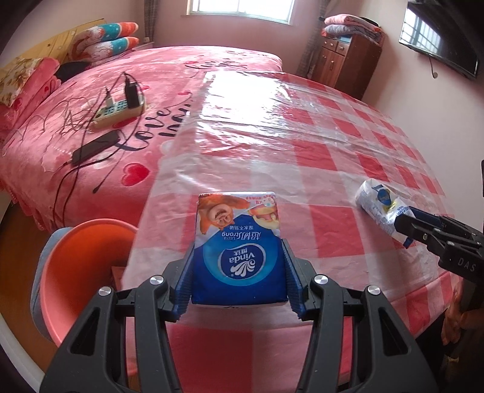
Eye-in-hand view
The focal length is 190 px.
**Is the sign of range_to(the blue tissue pack) minus range_to(the phone) negative or positive?
(A) negative
(B) positive**
A

**Which would survive longer if the image were gradually cropped from the left: the phone or the blue tissue pack?
(A) the phone
(B) the blue tissue pack**
B

**Suppose a sheet of paper hides the photo's left half. Would most of the phone be hidden?
(A) no
(B) yes**
B

**Which of the blue tissue pack or the phone leaves more empty space between itself and the top of the image?
(A) the phone
(B) the blue tissue pack**
B

**Considering only the phone and the blue tissue pack, is the phone in the foreground or the background?
(A) the foreground
(B) the background**
B

